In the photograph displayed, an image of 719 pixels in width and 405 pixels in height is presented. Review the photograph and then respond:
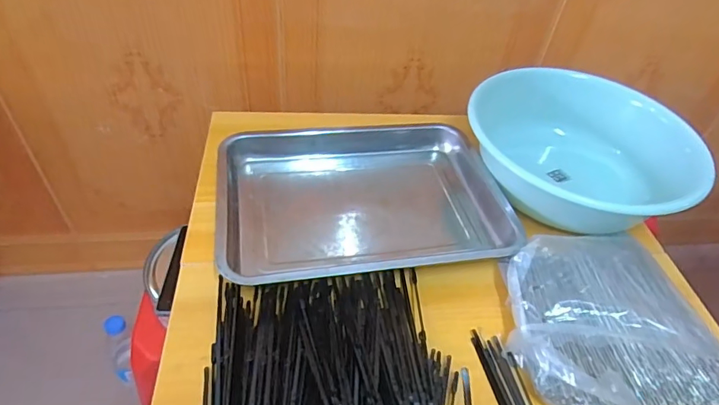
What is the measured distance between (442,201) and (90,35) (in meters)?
0.600

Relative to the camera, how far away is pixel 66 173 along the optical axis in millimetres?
907

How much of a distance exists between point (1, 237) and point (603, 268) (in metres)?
1.157

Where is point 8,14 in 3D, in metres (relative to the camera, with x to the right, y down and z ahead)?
(-0.526, -0.281, 0.689)

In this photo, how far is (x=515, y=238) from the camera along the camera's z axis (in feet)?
1.763

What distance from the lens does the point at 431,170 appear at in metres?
0.657

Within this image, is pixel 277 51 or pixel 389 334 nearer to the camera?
pixel 389 334

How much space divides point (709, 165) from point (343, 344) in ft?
1.651

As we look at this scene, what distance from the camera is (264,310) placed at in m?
0.469

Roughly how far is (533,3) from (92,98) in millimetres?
766

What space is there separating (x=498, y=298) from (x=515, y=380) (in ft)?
0.324

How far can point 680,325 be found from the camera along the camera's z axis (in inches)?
18.77

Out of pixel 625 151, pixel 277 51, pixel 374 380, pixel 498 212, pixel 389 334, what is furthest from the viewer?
pixel 277 51

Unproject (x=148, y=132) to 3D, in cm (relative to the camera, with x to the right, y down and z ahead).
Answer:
(-38.2, -12.6, 83.1)

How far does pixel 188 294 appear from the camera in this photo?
1.588ft

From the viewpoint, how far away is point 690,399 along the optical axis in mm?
424

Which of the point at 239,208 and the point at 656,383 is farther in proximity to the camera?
the point at 239,208

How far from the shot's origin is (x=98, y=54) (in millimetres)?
741

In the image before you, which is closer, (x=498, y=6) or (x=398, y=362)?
(x=398, y=362)

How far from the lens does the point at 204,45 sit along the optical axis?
735mm

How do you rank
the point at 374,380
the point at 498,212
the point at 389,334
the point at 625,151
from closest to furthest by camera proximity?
the point at 374,380, the point at 389,334, the point at 498,212, the point at 625,151

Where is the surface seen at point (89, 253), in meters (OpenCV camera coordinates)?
(-0.619, 0.116, 1.053)

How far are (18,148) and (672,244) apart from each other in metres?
1.536
